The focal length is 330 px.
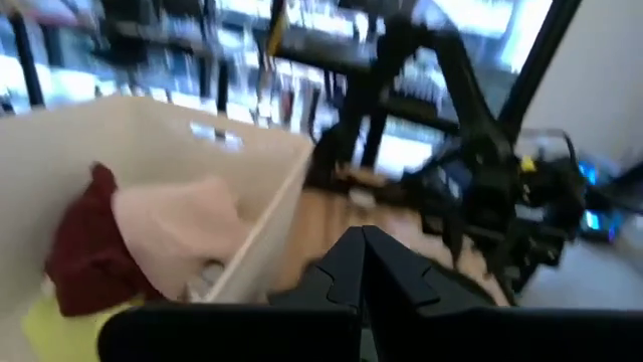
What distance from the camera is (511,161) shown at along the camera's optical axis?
0.50 m

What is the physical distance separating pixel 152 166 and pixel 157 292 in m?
0.21

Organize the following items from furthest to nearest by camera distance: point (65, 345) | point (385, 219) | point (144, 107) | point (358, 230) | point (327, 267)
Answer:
point (385, 219)
point (144, 107)
point (65, 345)
point (358, 230)
point (327, 267)

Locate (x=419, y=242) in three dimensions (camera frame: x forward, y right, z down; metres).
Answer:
(0.722, 0.212, 0.130)

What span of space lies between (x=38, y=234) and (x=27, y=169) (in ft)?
0.27

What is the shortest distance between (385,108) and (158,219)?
30.74 inches

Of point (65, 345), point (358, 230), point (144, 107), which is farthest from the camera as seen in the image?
point (144, 107)

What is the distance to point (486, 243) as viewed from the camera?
44.9 cm

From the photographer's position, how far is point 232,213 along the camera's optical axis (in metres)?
0.43

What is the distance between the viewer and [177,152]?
18.88 inches

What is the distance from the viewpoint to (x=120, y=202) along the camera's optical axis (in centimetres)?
35.9

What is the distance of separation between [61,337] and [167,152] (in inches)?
10.07

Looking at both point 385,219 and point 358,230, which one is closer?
point 358,230

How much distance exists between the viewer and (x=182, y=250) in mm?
377

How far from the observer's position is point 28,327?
1.180ft

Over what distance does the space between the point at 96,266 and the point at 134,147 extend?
0.20 meters

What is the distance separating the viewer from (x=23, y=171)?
13.34 inches

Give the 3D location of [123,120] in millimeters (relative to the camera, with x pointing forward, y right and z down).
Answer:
(453, -282, -90)

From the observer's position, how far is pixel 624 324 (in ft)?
0.11

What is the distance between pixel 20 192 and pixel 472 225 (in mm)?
552

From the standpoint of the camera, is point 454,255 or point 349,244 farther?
point 454,255

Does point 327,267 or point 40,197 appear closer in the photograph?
point 327,267

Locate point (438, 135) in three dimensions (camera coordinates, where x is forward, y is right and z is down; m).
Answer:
(0.988, 0.348, -0.149)
